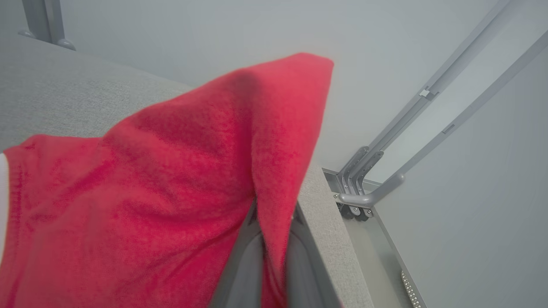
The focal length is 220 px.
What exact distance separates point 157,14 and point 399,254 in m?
0.951

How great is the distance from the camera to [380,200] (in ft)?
2.702

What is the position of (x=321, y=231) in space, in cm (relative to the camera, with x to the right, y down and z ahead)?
(5.8, 9.6, 27.0)

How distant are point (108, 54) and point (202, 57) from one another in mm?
242

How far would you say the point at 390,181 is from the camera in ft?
2.603

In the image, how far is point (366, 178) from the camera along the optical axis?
0.983 m

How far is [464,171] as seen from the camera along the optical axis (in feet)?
1.976

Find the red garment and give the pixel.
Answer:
(157, 194)

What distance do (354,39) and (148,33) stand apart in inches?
21.11

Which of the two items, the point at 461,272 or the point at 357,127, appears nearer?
the point at 461,272

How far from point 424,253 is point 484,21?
0.680 metres

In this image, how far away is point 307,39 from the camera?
0.585 metres

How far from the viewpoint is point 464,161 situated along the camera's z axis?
61.1cm

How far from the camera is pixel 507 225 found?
0.476m

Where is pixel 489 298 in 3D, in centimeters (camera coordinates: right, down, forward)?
(47.1, 31.5, 45.2)

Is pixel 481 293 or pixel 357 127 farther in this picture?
pixel 357 127

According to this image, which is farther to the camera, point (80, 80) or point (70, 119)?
point (80, 80)

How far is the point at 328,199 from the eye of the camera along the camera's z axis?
32.5 cm
